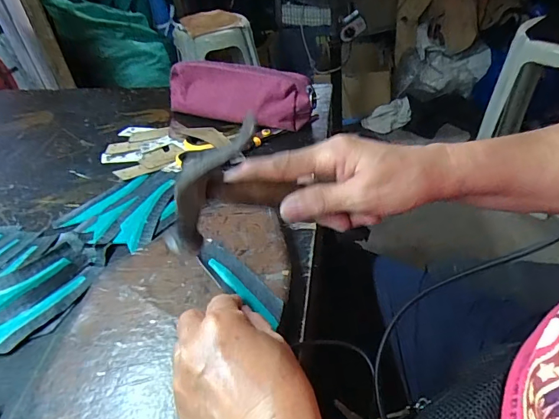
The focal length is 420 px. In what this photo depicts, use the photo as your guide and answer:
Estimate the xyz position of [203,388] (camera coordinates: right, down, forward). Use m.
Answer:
(-0.042, 0.100, 0.243)

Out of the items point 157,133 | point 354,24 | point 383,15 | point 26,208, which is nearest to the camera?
point 26,208

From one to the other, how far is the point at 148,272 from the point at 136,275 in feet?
0.035

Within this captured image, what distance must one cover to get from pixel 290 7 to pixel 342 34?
790mm

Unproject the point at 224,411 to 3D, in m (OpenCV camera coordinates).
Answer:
(-0.030, 0.109, 0.236)

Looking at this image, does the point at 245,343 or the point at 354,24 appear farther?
the point at 354,24

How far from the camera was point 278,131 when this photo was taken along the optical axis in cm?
57.4

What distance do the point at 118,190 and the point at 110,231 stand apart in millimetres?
71

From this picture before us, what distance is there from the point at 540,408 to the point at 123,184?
462 millimetres

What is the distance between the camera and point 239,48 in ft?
5.082

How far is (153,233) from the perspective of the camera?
45.3cm

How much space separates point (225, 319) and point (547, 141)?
26.8cm

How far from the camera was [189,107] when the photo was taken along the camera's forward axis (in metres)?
0.623

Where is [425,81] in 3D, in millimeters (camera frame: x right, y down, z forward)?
(649, -569, 1825)

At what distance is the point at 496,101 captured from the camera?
1269 mm

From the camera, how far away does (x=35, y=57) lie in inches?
77.71

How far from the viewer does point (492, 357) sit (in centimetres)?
37.5

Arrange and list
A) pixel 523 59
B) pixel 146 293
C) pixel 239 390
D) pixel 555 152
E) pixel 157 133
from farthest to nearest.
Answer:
pixel 523 59 > pixel 157 133 > pixel 146 293 > pixel 555 152 > pixel 239 390

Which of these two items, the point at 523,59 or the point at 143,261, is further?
the point at 523,59

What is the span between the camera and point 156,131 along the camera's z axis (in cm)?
61.1

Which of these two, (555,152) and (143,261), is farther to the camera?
(143,261)

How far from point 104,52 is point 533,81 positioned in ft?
5.481

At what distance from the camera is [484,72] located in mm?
1742
